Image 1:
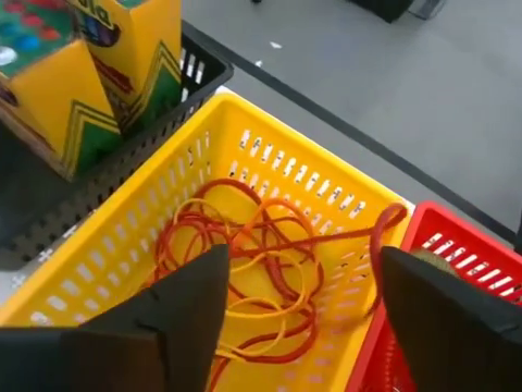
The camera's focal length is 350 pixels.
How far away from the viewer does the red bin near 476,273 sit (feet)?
0.6 ft
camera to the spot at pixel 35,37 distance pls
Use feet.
0.4 ft
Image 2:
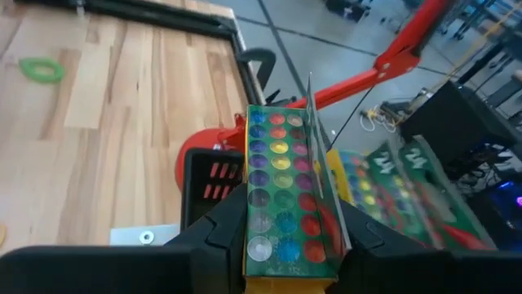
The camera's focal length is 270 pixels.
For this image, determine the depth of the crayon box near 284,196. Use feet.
0.3 ft
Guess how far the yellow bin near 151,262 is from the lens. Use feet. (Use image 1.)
0.6 ft
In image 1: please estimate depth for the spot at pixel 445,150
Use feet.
5.4 ft
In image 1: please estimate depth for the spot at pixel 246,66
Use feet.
5.3 ft
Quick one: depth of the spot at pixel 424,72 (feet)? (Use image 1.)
6.2 ft
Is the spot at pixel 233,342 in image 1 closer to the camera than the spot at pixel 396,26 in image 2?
Yes
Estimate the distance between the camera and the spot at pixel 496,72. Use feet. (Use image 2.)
7.9 ft
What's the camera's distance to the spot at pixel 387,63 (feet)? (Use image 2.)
1.0 ft
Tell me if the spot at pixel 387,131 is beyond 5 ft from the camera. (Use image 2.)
Yes
